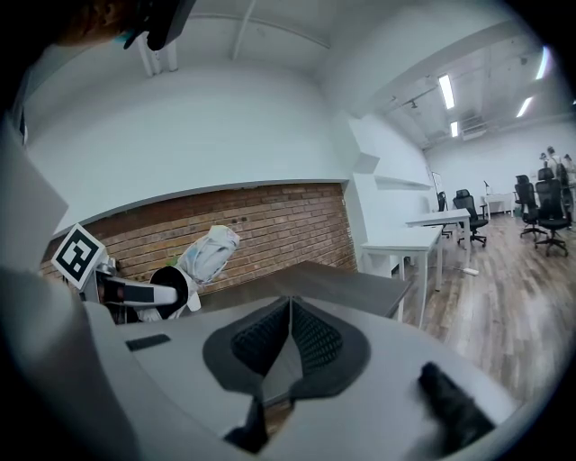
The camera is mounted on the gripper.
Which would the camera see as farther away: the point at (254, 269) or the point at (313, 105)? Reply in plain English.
Checking the point at (254, 269) against the point at (313, 105), the farther from the camera turns out to be the point at (313, 105).
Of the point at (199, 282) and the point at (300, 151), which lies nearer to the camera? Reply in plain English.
Between the point at (199, 282) and the point at (300, 151), the one that comes first in depth is the point at (199, 282).
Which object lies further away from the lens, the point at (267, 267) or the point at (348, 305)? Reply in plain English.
In terms of distance to the camera, between the point at (267, 267) and the point at (348, 305) the larger belongs to the point at (267, 267).
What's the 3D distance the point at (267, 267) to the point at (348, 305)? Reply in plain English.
A string stretched from the point at (267, 267) to the point at (348, 305) would measure 69.7 cm.
